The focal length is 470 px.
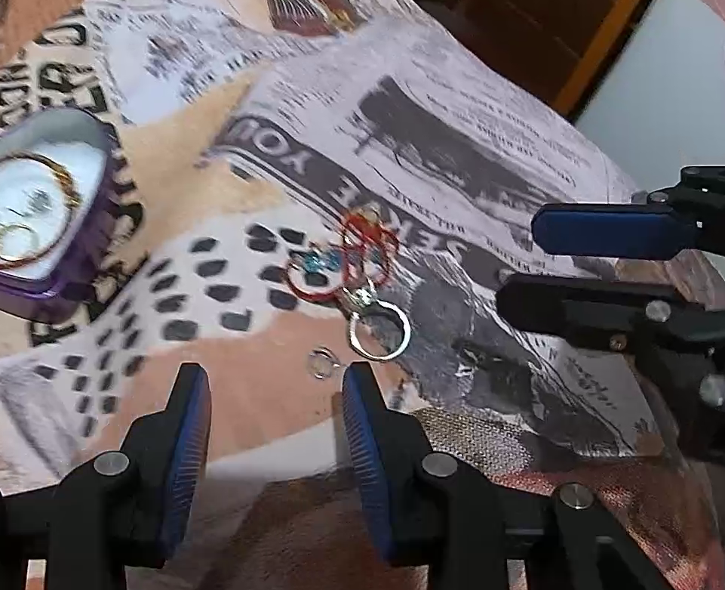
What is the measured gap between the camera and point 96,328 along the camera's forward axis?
0.164 meters

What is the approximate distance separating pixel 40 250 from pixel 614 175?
366 mm

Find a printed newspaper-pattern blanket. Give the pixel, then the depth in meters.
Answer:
(428, 137), 0.264 meters

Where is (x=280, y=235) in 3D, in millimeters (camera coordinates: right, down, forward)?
(-31, -23, 172)

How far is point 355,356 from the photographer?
153 mm

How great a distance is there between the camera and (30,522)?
0.194 ft

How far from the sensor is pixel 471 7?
1.832 meters

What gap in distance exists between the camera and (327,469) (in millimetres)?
123

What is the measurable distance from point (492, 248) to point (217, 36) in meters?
0.235

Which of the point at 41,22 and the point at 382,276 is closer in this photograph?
the point at 382,276

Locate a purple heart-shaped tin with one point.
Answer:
[50,295]

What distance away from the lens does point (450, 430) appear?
0.456 ft

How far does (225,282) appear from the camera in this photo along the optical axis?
0.154 metres

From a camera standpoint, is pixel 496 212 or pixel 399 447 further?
pixel 496 212

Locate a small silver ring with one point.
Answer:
(322, 363)

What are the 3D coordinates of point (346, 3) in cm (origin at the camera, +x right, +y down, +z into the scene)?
(-0.5, -30.6, 42.2)

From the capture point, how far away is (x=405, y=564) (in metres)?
0.071

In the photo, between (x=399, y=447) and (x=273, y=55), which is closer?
(x=399, y=447)

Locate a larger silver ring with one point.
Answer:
[379,329]

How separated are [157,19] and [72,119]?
175 mm

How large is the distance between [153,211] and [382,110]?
14.4cm
